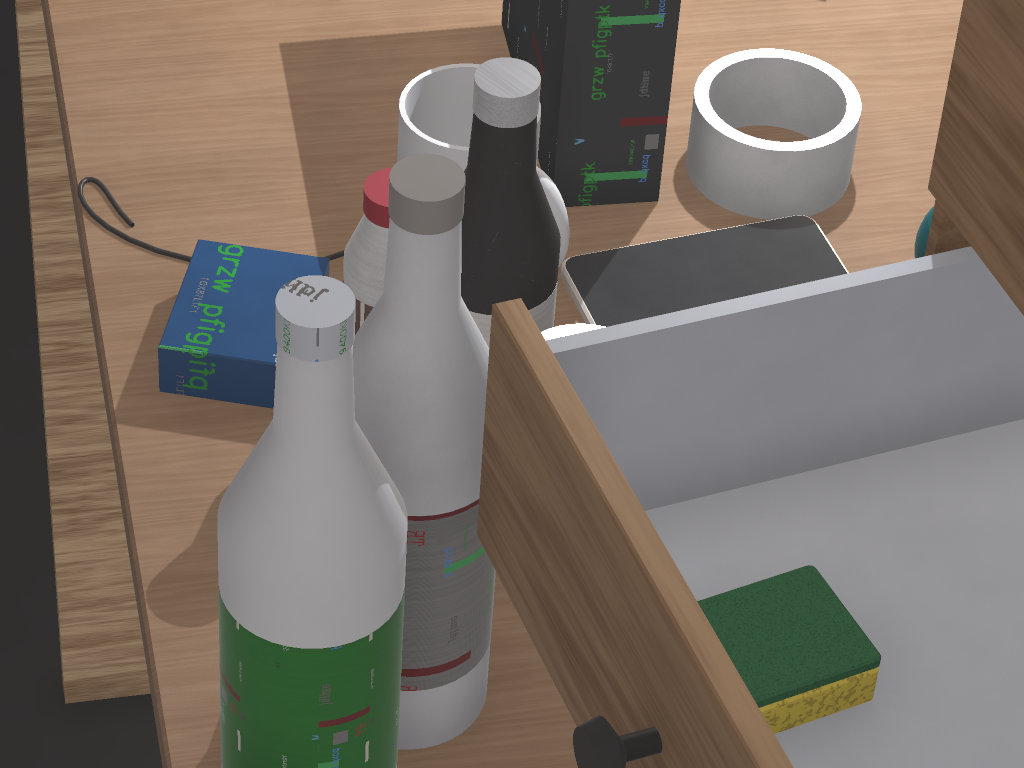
The bottle located at (x=311, y=563) has a depth from the camera of 118 cm.
The additional distance from the camera to the phone located at (x=698, y=269), beyond the surface at (x=426, y=220), is 42 cm.
Checking the box located at (x=229, y=323) against the surface at (x=958, y=208), the one with less depth is the surface at (x=958, y=208).
The camera is separated from the surface at (x=995, y=444) by 131 cm.
The distance between the lens and the surface at (x=554, y=209) is 153 cm.
